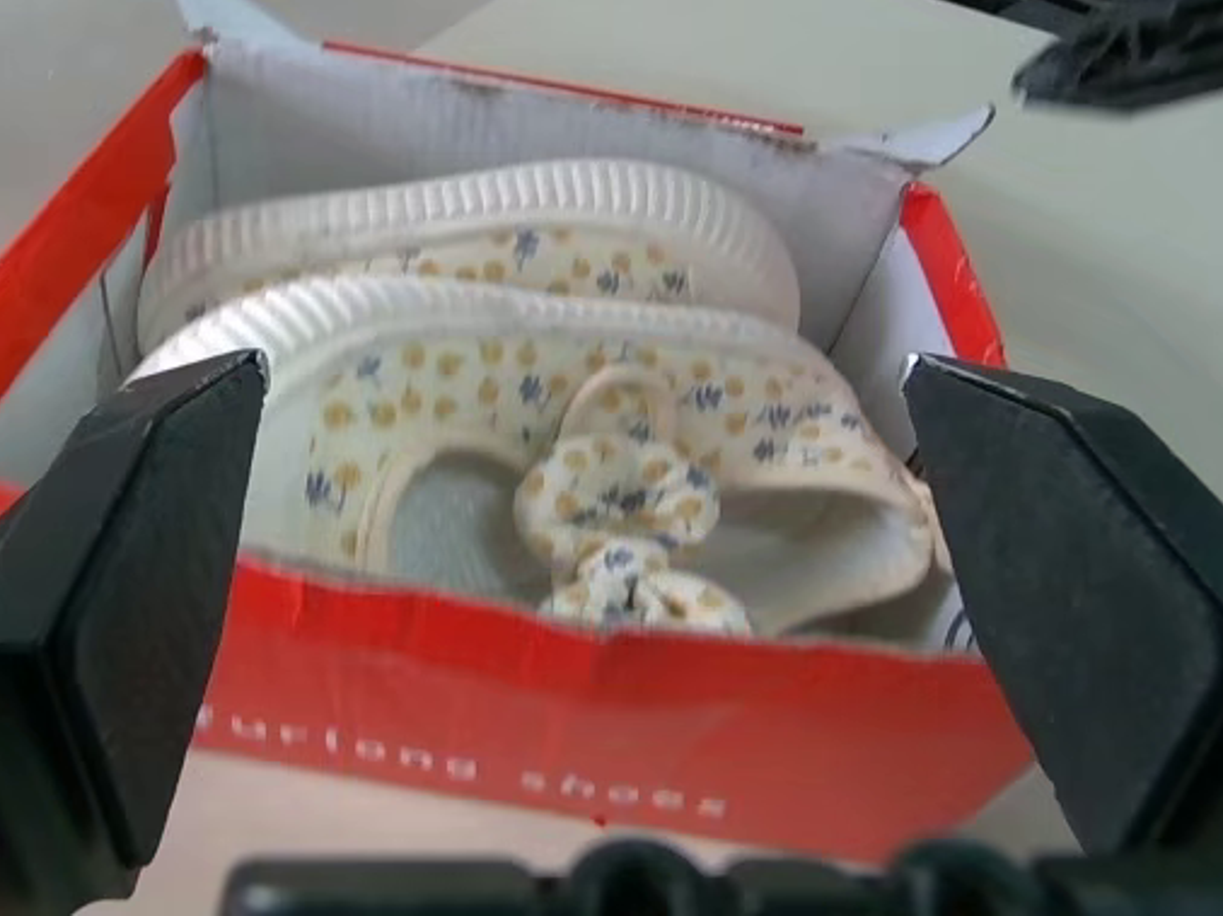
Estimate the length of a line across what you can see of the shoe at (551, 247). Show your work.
Actual size ≈ 15.1 cm
Edges: (153, 261), (781, 240)
Apparent size = sqrt((781 - 153)^2 + (261 - 240)^2) = 628 px
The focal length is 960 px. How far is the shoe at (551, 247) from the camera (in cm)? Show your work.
Distance = focal length * actual size / apparent size = 960 * 15.1 / 628 = 23.1 cm
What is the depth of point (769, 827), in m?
0.173
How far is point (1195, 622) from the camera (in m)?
0.062
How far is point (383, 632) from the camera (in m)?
0.138
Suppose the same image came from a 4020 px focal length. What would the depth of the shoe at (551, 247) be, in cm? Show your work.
Distance = focal length * actual size / apparent size = 4020 * 15.1 / 628 = 96.7 cm
